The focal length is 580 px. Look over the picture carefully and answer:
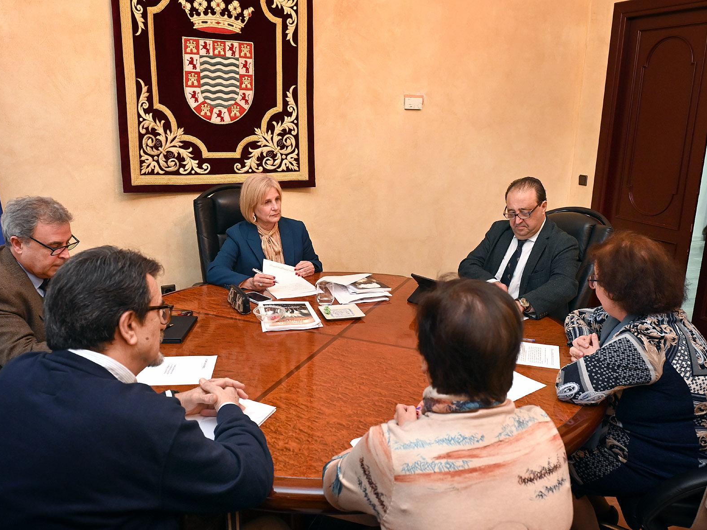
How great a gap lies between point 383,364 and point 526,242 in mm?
1241

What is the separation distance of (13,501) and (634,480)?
1.50m

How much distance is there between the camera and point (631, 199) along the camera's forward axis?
4.33 meters

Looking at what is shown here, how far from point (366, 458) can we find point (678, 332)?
1011mm

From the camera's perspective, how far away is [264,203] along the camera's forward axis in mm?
2859

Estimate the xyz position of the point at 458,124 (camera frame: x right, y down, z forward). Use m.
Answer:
(0.77, -1.03, 4.26)

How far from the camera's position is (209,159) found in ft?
11.4

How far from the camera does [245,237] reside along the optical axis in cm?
288

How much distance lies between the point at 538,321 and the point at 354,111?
2.15 meters

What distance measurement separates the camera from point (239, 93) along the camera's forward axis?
3.47 m

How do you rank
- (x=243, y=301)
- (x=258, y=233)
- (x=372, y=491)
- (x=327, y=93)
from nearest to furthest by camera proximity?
1. (x=372, y=491)
2. (x=243, y=301)
3. (x=258, y=233)
4. (x=327, y=93)

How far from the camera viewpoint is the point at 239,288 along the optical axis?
7.89 ft

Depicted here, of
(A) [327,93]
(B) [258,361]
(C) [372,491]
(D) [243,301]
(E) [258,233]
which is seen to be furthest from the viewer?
(A) [327,93]

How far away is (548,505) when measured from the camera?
39.8 inches

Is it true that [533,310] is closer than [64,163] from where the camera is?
Yes

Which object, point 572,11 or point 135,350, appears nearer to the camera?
point 135,350

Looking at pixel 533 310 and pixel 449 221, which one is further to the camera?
pixel 449 221

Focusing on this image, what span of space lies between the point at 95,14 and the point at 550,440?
3080 mm

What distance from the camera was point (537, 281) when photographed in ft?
8.68

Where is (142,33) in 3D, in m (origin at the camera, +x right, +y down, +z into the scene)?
(-1.16, -1.27, 3.12)

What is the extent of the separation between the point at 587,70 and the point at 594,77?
95mm

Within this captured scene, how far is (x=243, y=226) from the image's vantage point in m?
2.92

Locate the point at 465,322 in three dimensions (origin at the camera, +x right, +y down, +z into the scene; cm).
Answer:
(20, 10, 103)
